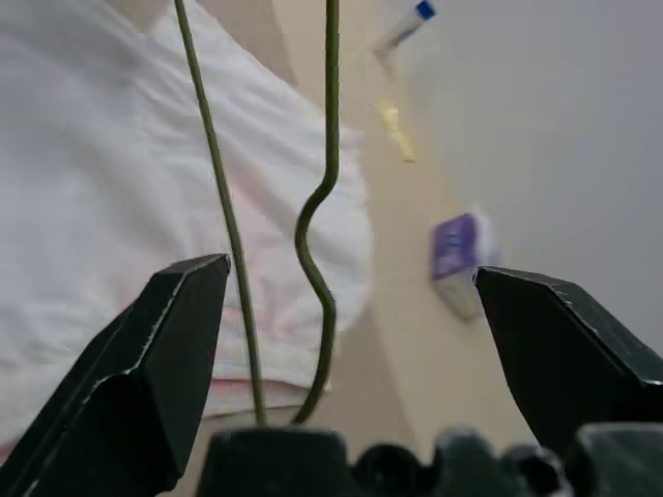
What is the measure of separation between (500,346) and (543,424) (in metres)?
0.020

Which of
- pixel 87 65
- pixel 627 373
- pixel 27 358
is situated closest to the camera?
pixel 627 373

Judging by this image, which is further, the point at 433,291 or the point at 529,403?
the point at 433,291

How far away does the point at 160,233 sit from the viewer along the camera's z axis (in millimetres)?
263

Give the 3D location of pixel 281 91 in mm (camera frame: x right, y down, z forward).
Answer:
(-54, -186, 485)

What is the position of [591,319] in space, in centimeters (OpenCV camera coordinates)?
(4.3, 1.2, 6.6)

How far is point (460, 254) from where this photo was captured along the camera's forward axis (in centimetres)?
52.1

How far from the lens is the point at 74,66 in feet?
0.896

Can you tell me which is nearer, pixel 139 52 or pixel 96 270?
pixel 96 270

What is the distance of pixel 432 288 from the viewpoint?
57.6 centimetres

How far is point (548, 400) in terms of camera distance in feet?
0.239

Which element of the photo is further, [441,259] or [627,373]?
[441,259]

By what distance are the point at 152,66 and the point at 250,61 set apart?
6.06 inches

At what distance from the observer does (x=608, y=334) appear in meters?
0.063

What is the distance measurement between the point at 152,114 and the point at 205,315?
278 millimetres

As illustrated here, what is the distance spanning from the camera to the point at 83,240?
22.7 cm

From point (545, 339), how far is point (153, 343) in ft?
0.219

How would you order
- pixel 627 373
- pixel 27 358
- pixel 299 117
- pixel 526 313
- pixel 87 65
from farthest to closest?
1. pixel 299 117
2. pixel 87 65
3. pixel 27 358
4. pixel 526 313
5. pixel 627 373

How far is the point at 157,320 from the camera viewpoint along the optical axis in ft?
0.211

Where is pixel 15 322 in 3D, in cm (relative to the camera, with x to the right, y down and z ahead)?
(-14.1, 3.4, 18.3)

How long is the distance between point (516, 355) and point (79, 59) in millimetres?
322

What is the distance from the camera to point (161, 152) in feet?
0.993
